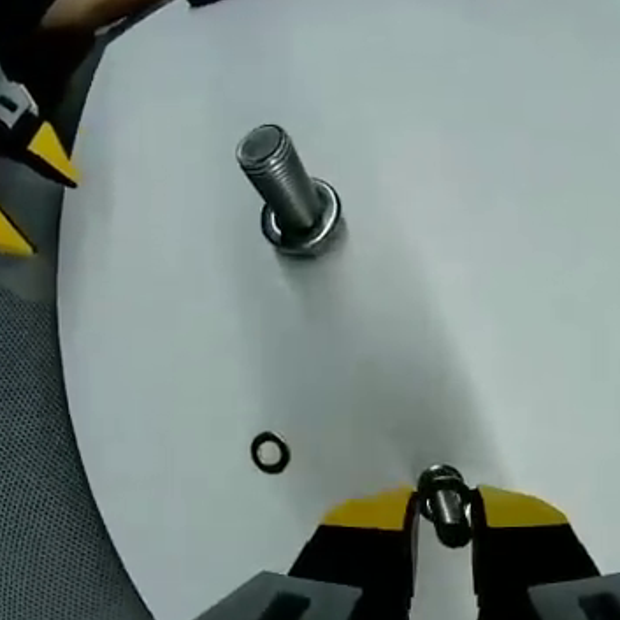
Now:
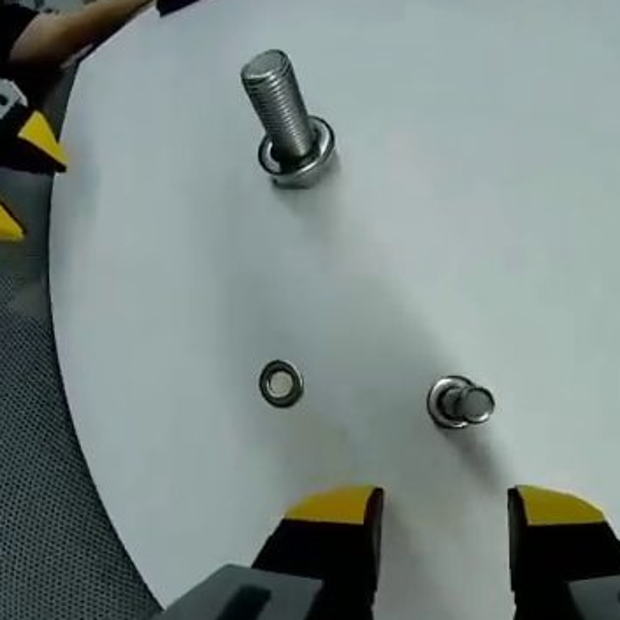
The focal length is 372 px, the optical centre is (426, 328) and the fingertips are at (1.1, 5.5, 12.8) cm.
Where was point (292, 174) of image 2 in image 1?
[294, 247]
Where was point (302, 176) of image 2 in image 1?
[306, 248]
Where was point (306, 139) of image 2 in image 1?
[309, 212]
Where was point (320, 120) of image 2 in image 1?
[327, 185]
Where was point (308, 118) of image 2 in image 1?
[312, 190]
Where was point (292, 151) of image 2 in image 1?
[295, 223]
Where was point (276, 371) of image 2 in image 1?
[266, 441]
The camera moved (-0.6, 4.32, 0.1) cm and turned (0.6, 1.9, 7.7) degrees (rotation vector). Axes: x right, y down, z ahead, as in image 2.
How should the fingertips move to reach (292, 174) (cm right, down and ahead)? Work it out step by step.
Match in image 1: (294, 247)
Lens distortion: too large to triangulate
Depth ≈ 14.8 cm
Right of the camera ≈ -6.0 cm
Down from the camera ≈ -6.9 cm
From the fingertips = (right, down, depth) - fingertips = (-6.0, -6.9, 14.8) - (1.1, 5.5, 12.8) = (-7.1, -12.4, 2.0) cm
Between the fingers? no
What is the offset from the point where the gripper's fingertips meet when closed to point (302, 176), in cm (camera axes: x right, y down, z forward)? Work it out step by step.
Match in image 1: (306, 248)
Lens distortion: too large to triangulate
Depth ≈ 15.1 cm
Right of the camera ≈ -5.6 cm
Down from the camera ≈ -6.9 cm
From the fingertips = (right, down, depth) - fingertips = (-5.6, -6.9, 15.1) - (1.1, 5.5, 12.8) = (-6.7, -12.4, 2.3) cm
Between the fingers? no
